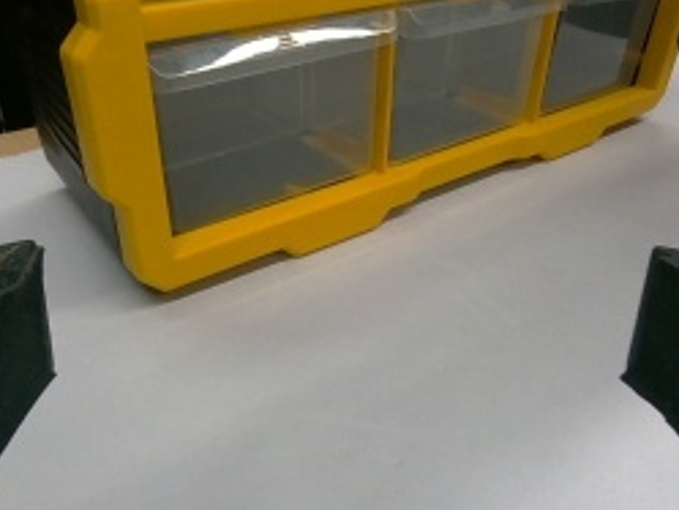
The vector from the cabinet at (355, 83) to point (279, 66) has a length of 5.4 cm.
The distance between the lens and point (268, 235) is 26.6 cm.
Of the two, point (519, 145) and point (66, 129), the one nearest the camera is point (66, 129).
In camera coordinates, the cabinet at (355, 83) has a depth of 27.4 cm.
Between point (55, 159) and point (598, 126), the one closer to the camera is point (55, 159).
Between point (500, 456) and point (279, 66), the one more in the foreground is point (500, 456).
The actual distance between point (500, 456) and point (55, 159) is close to 24.9 cm.
